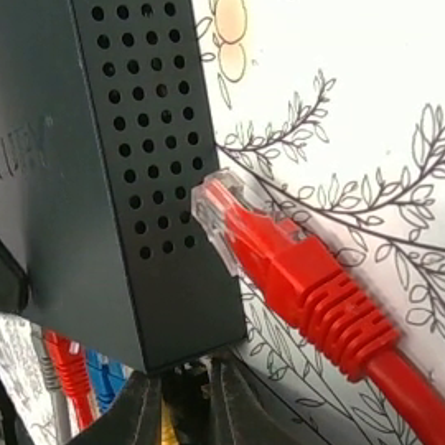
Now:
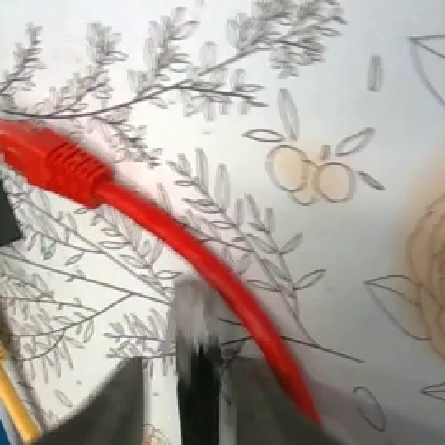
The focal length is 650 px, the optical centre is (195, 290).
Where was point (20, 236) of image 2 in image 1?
[243, 337]
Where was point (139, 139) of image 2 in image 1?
out of view
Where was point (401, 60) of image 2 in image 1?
out of view
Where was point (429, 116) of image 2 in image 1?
out of view
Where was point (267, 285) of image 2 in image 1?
out of view
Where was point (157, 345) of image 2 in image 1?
out of view
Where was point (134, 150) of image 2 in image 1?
out of view
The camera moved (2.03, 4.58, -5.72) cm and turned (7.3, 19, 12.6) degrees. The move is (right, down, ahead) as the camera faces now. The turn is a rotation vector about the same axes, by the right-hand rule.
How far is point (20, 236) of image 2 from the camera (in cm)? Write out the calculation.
In image 1: (243, 337)
Lens distortion: small
Without the rotation = (243, 337) rotated by (-7.3, -19, -12.6) degrees = (43, 436)
Parallax in y = 436 - 236 = 200 px
Pixels from centre = 436 - 290 = 146 px
Depth = (focal length * move down - pixels from centre * move ahead) / parallax = (650 * 4.58 - 146 * (-5.72)) / 200 = (2977 - (-835.12)) / 200 = 3812.12 / 200 = 19.1 cm
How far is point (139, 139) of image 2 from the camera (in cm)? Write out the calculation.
In image 1: out of view, so can't triangulate
Estimated depth ≈ 15.3 cm
